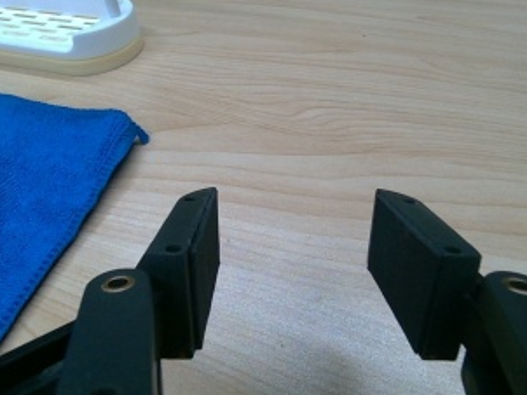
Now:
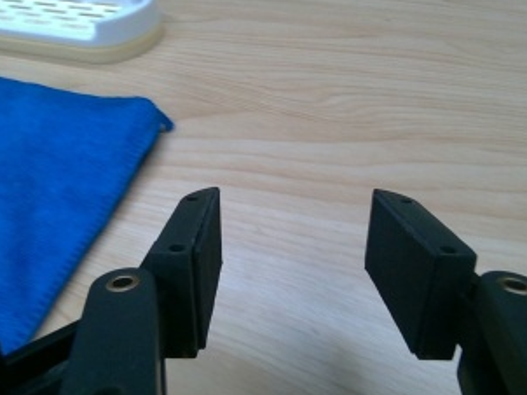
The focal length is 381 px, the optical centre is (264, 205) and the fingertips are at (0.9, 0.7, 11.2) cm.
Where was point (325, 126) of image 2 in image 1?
[298, 139]
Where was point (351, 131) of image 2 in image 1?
[324, 145]
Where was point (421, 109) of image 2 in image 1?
[393, 123]
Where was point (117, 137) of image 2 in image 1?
[91, 148]
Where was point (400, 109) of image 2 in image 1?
[373, 122]
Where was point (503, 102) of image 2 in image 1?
[473, 116]
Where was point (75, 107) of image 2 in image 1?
[50, 118]
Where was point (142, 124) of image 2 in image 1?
[116, 136]
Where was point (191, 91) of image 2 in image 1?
[166, 104]
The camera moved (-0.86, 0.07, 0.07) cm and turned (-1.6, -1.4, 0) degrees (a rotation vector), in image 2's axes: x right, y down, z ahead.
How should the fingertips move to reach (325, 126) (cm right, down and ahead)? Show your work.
Same point in image 1: (298, 139)
Lens distortion: small
Corrected for the turn = (298, 139) rotated by (1.6, 1.4, 0) degrees = (308, 128)
Shift in x = 308 - 325 = -17 px
Pixels from centre = 308 - 264 = 44 px
Depth = (focal length · move right - pixels from centre · move ahead) / shift = (381 · (-0.86) - 44 · 0.07) / (-17) = (-327.66 - 3.08) / (-17) = -330.74 / (-17) = 19.5 cm
Right of the camera = (x - centre x) · depth / focal length = (325 - 264) · 19.5 / 381 = 3.1 cm
Down from the camera = (y - centre y) · depth / focal length = (126 - 205) · 19.5 / 381 = -4.0 cm
From the fingertips = (right, down, depth) - fingertips = (3.1, -4.0, 19.5) - (0.9, 0.7, 11.2) = (2.2, -4.7, 8.3) cm
If I closed now, would that point be between the fingertips? no
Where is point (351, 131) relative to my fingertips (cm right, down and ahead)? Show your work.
Same point in image 1: (324, 145)
Lens distortion: small
Corrected for the turn = (324, 145) rotated by (1.6, 1.4, 0) degrees = (334, 134)
Shift in x = 334 - 351 = -17 px
Pixels from centre = 334 - 264 = 70 px
Depth = (focal length · move right - pixels from centre · move ahead) / shift = (381 · (-0.86) - 70 · 0.07) / (-17) = (-327.66 - 4.9) / (-17) = -332.56 / (-17) = 19.6 cm
Right of the camera = (x - centre x) · depth / focal length = (351 - 264) · 19.6 / 381 = 4.5 cm
Down from the camera = (y - centre y) · depth / focal length = (131 - 205) · 19.6 / 381 = -3.8 cm
From the fingertips = (right, down, depth) - fingertips = (4.5, -3.8, 19.6) - (0.9, 0.7, 11.2) = (3.6, -4.5, 8.4) cm
If I closed now, would that point be between the fingertips? no
